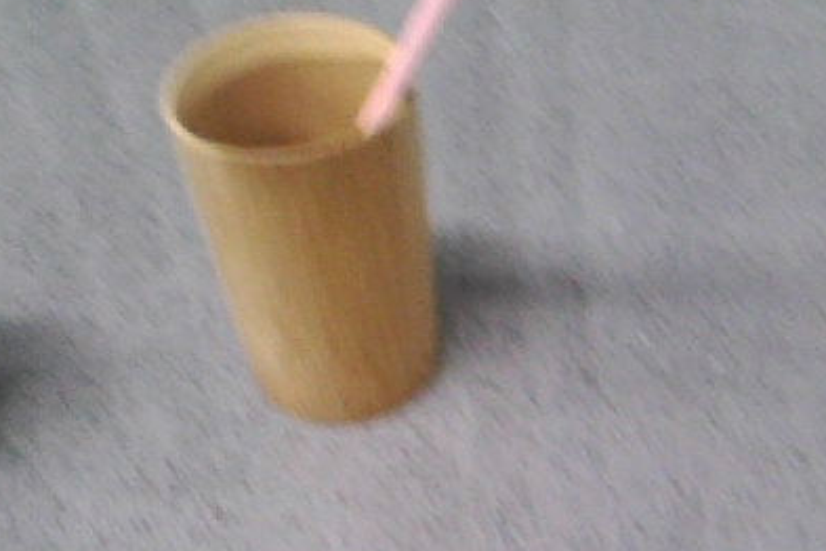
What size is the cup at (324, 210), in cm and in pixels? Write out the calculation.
Physical size ≈ 14.7 cm
Opposite edges: (259, 19), (391, 406)
Size in the image = √((391 - 259)² + (406 - 19)²) = 409 px
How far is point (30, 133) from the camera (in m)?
0.548
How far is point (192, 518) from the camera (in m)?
0.384
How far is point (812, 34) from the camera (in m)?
0.593
